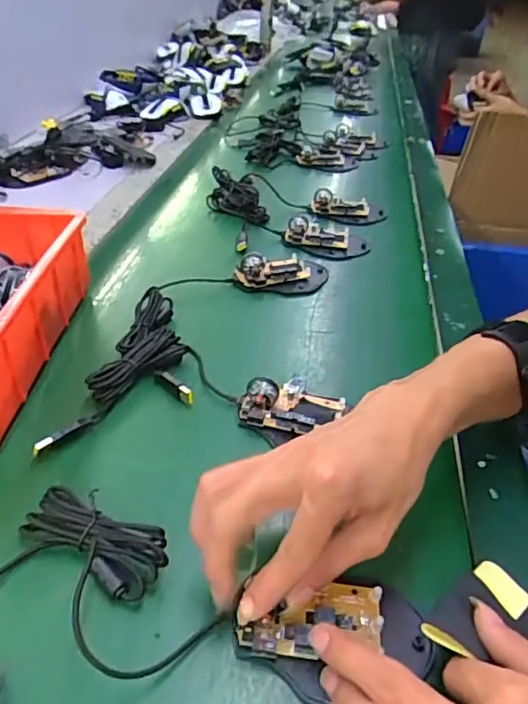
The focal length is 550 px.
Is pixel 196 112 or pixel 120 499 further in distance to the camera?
pixel 196 112

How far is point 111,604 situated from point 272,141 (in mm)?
849

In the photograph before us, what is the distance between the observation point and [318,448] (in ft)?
1.000

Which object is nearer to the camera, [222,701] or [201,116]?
[222,701]

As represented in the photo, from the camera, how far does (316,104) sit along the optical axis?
1235 mm

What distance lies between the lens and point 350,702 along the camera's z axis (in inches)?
10.42

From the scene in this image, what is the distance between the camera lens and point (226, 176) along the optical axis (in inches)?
30.38

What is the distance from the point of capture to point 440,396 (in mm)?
346

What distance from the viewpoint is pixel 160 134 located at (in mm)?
1018

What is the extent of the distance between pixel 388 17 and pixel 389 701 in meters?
2.736

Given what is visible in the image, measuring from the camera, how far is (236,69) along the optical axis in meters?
1.365

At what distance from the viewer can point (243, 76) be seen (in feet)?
4.546

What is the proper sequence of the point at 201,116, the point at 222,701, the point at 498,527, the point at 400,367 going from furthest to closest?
the point at 201,116 → the point at 400,367 → the point at 498,527 → the point at 222,701

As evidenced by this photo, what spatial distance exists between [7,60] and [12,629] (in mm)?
1416

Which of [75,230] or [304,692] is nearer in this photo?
[304,692]

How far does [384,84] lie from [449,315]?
105.6cm

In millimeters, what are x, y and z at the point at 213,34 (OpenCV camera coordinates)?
(-146, -922, 1610)

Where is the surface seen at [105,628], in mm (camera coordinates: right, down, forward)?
(-90, 157, 315)

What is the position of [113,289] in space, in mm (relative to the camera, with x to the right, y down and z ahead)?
(-163, -68, 599)

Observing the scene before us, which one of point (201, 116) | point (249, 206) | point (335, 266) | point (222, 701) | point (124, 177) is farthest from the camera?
point (201, 116)

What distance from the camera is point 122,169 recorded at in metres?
0.897

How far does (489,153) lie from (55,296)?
64.5 cm

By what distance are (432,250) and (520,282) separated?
0.237 metres
